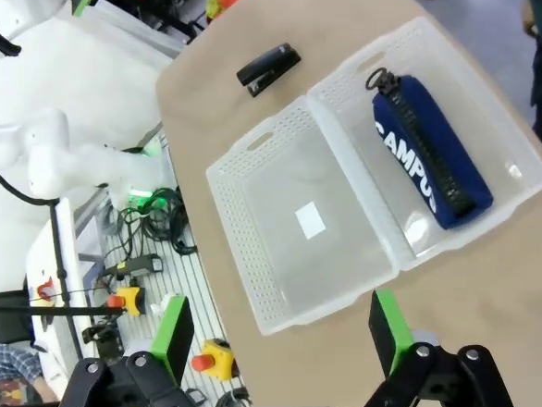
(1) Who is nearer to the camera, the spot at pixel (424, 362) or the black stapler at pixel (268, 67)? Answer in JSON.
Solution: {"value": "spot at pixel (424, 362)"}
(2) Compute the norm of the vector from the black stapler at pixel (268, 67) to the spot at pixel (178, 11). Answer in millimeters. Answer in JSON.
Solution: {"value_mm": 2572}
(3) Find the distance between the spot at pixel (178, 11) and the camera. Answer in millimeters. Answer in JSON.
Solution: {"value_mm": 2541}
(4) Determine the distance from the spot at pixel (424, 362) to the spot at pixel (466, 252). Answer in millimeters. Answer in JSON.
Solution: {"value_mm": 364}
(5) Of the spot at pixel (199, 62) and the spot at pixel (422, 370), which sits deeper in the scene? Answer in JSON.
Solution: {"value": "spot at pixel (199, 62)"}
